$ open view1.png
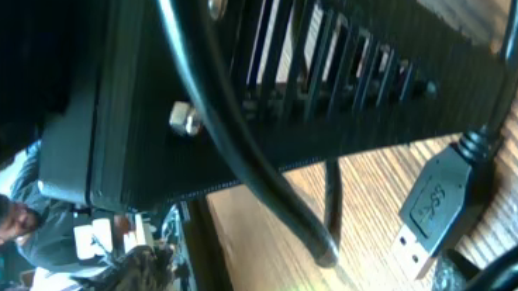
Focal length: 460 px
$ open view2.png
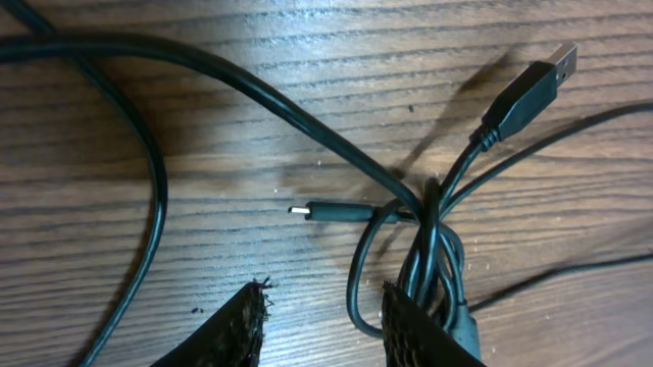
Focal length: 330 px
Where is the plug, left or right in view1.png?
right
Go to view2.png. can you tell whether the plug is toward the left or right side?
right
